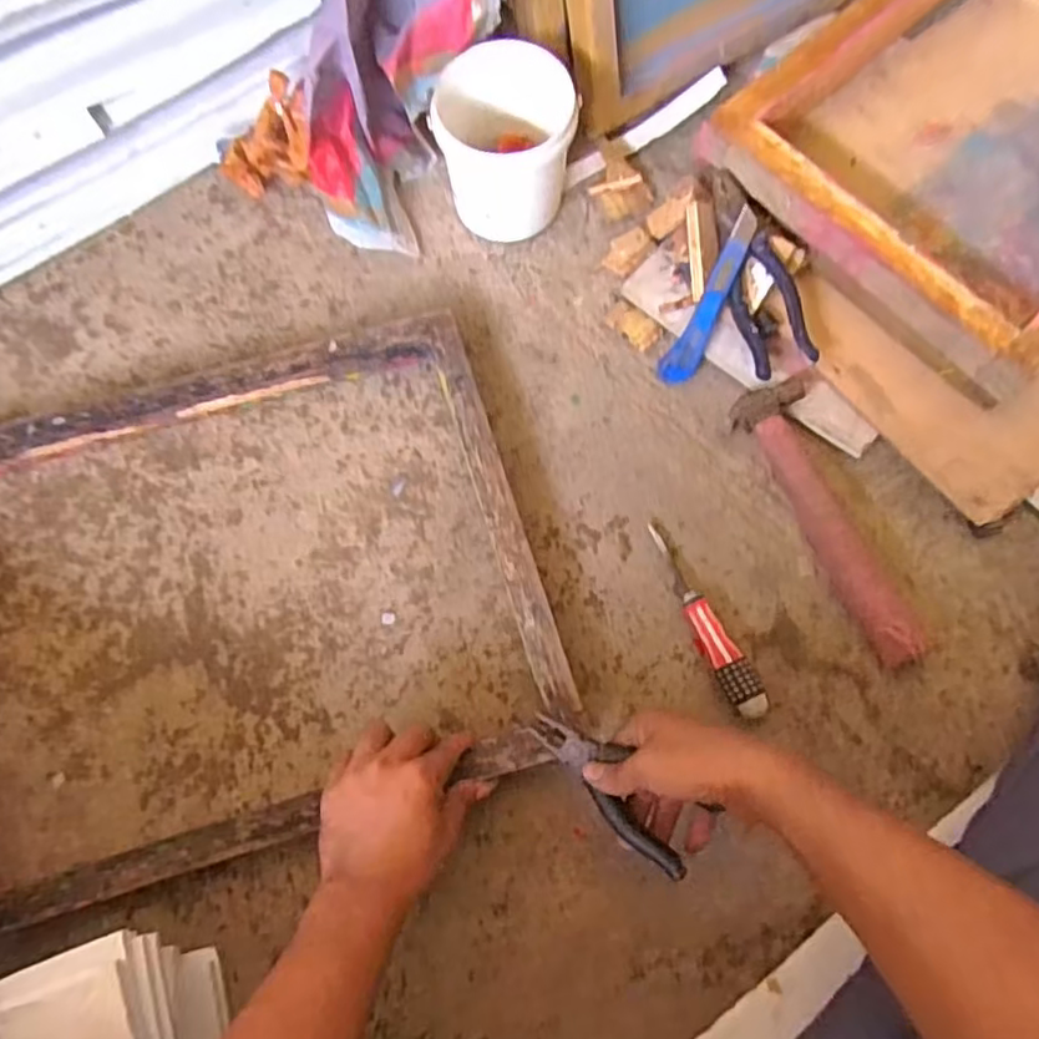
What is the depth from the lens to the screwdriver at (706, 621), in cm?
63.7
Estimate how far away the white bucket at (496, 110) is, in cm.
69.6
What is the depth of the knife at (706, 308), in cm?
69.7
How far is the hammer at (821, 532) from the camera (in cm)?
65.5
